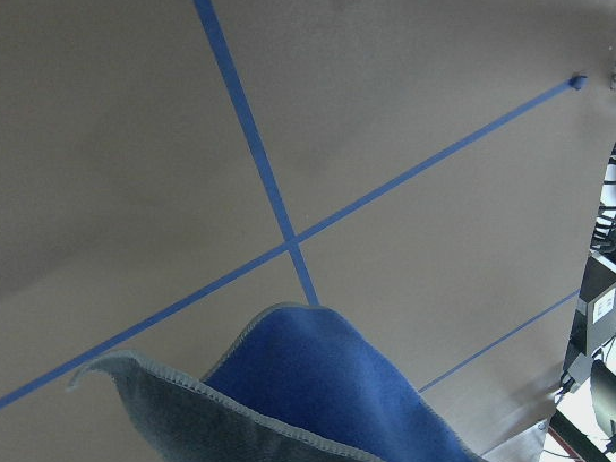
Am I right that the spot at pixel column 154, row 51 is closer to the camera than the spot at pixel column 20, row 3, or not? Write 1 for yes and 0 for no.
0

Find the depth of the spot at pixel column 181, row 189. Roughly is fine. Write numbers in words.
Thirty-eight centimetres

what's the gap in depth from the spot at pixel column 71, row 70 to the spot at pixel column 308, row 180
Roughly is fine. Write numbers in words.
Thirteen centimetres

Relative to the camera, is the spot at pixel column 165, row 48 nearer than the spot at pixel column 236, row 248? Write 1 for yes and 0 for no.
1

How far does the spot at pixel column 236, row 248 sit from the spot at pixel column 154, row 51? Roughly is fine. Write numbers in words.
Eighteen centimetres

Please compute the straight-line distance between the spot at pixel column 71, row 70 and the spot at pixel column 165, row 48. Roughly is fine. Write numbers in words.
Six centimetres

